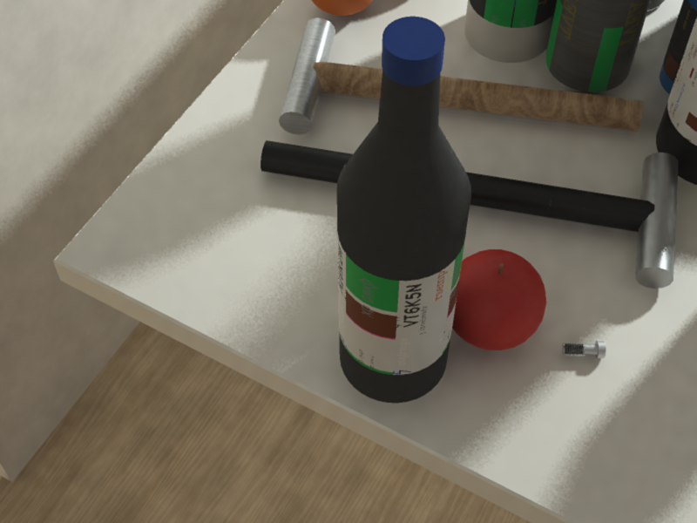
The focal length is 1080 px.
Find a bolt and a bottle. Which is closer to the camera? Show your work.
Bolt: pixel (585, 349), depth ~ 75.2 cm
Bottle: pixel (402, 227), depth ~ 58.1 cm
Compare the depths: 58.1 < 75.2
Closer to the camera: bottle
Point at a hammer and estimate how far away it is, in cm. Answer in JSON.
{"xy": [453, 91], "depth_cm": 87.5}
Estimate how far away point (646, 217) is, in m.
0.802
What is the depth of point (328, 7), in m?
0.932
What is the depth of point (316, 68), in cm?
88.7
